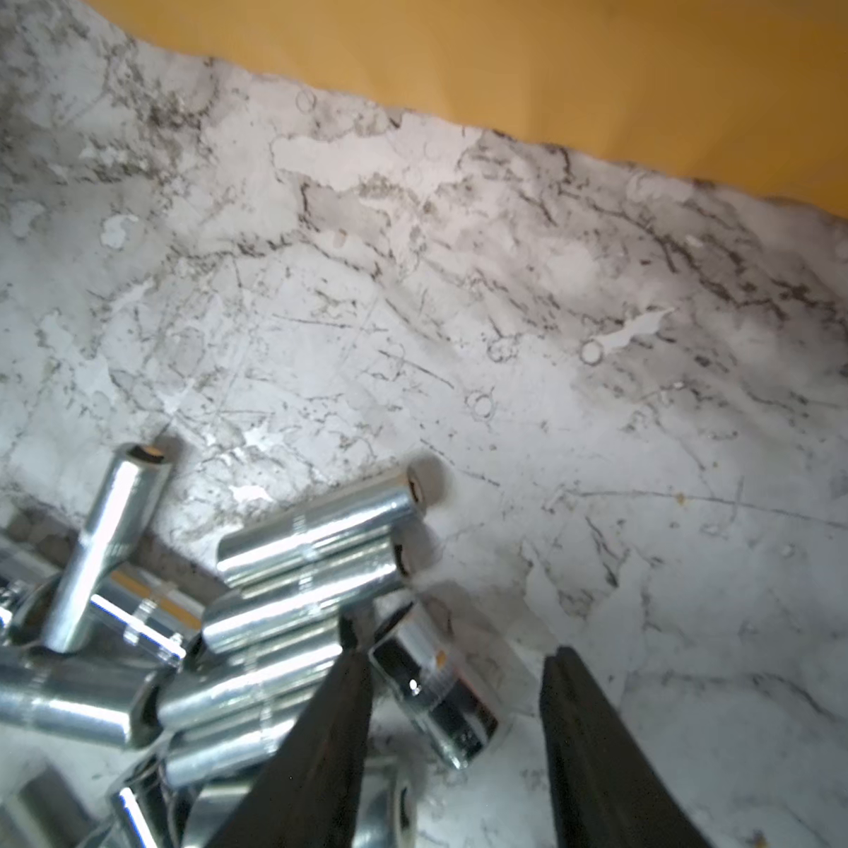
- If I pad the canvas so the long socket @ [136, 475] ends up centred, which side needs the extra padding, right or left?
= left
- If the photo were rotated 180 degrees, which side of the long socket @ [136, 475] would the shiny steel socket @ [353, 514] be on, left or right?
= left
